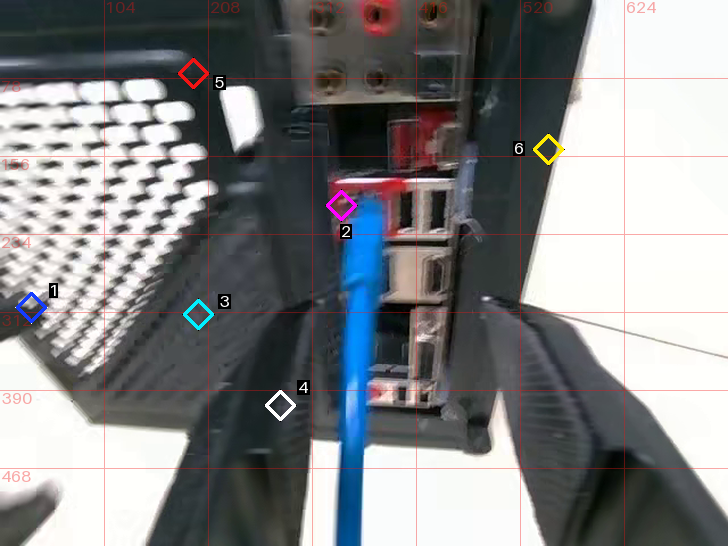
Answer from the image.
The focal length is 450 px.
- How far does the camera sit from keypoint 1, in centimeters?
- It's roughly 16.4 centimeters from the lens.
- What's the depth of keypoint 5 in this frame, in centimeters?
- Roughly 10.5 centimeters from the viewpoint.
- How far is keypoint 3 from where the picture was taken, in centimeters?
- That's 15.8 centimeters.
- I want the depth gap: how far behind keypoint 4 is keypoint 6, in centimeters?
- 4.4 centimeters behind.
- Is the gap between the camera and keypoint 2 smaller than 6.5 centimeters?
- no
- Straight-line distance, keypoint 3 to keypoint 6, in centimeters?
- ~12.2 centimeters
